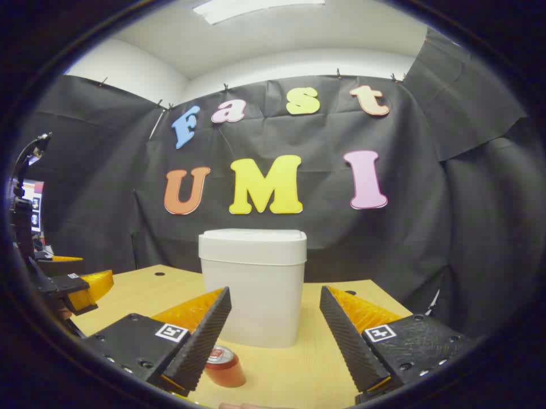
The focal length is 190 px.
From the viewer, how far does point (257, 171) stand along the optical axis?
34.60 inches

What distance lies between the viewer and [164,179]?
1006mm

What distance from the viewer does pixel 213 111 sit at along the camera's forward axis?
1035 mm

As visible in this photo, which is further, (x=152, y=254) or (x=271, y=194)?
(x=152, y=254)

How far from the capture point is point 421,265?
57.3 centimetres

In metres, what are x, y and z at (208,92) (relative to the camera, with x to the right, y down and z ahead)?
(-0.517, -1.007, 1.118)

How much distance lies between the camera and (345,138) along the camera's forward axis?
2.579ft

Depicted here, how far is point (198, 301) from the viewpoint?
112 millimetres

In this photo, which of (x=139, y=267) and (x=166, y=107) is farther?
(x=166, y=107)

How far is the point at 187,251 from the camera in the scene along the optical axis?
2.908ft

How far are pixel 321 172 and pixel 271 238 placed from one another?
610mm

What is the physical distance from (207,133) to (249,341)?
1.151 meters

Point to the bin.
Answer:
(253, 284)

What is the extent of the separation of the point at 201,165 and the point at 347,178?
777mm

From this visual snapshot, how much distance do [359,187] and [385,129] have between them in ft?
1.245

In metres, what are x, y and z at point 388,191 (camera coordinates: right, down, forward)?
(0.502, -0.068, 0.680)

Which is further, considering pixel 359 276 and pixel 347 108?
pixel 347 108

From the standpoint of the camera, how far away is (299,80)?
922 millimetres

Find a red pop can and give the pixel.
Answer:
(224, 366)
